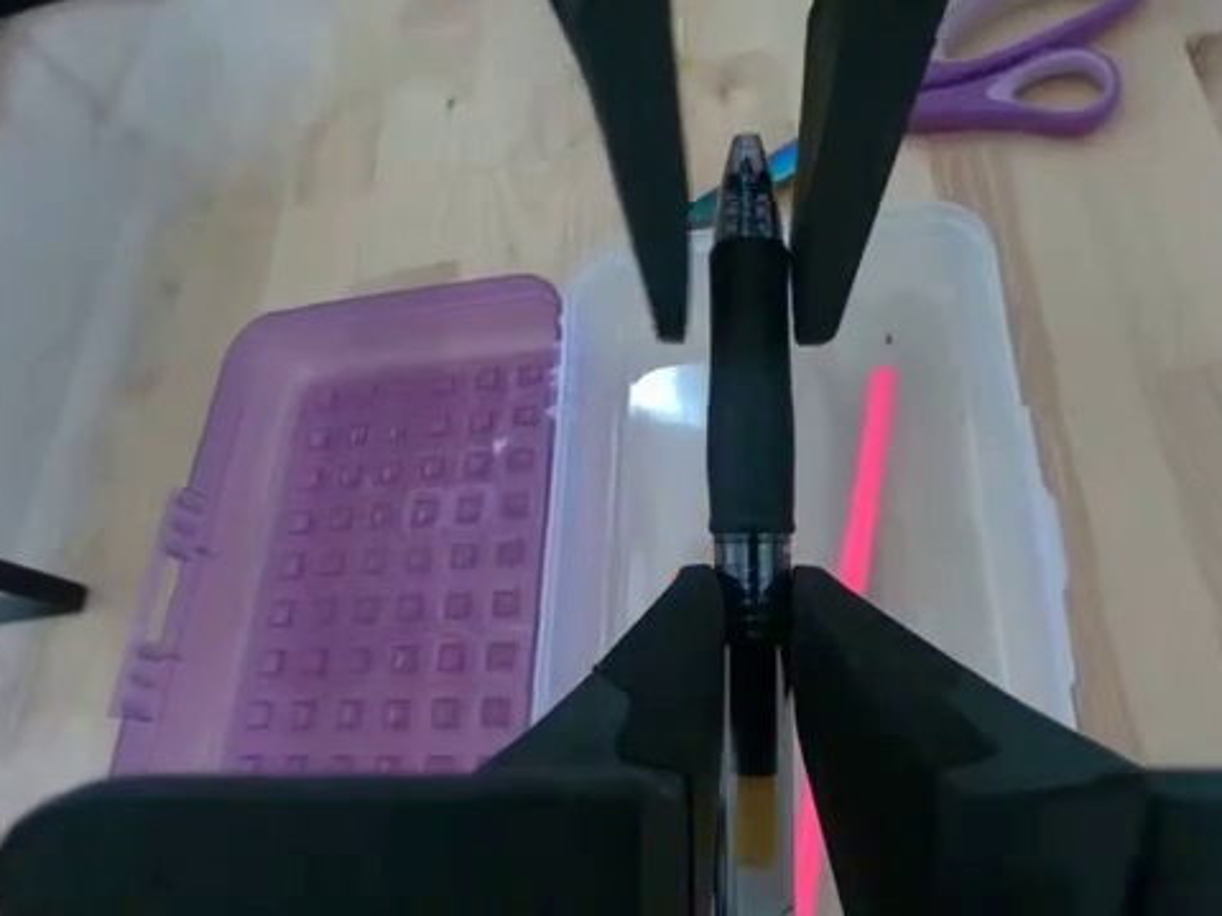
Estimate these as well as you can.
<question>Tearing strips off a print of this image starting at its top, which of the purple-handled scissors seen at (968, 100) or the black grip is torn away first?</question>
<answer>The purple-handled scissors.</answer>
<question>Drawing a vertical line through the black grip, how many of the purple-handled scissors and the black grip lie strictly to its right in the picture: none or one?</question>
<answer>One.</answer>
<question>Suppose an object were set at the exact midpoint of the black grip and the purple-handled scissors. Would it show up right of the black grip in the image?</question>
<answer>Yes.</answer>
